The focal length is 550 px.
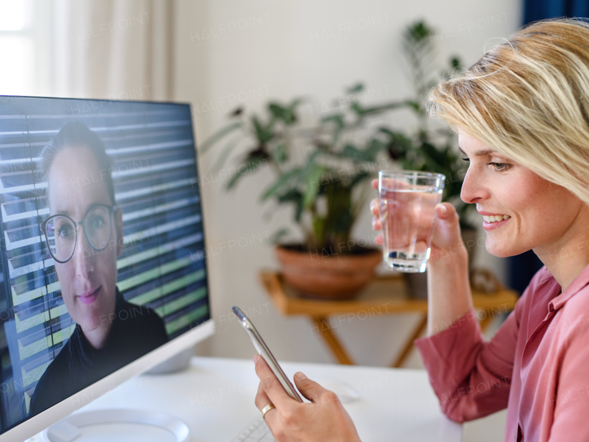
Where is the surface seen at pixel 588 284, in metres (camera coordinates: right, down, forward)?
(0.37, 0.08, 0.69)

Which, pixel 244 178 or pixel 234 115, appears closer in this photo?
pixel 234 115

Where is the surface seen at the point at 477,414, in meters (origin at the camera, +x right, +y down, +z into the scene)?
(0.34, 0.36, 1.02)

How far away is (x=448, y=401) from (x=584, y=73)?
628 millimetres

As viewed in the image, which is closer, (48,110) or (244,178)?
(48,110)

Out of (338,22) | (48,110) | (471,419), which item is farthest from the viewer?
(338,22)

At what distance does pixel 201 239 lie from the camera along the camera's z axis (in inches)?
43.0

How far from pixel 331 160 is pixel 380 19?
577mm

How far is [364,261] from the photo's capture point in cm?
183

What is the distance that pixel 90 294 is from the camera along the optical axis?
31.0 inches

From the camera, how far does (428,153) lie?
5.87 feet

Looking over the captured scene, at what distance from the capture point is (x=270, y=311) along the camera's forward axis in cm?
231

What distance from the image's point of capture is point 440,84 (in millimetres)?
821

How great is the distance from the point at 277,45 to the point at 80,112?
1478 mm

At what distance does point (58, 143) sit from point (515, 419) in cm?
81

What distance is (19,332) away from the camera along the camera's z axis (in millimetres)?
679

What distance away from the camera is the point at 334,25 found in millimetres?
2136

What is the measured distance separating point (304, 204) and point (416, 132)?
696 millimetres

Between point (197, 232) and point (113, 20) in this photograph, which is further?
point (113, 20)

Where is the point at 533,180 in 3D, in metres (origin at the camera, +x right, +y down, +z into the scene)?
(0.32, -0.06, 0.74)

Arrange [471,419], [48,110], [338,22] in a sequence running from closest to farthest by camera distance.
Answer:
1. [48,110]
2. [471,419]
3. [338,22]

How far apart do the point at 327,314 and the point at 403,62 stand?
1.04m

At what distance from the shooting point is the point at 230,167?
7.22ft
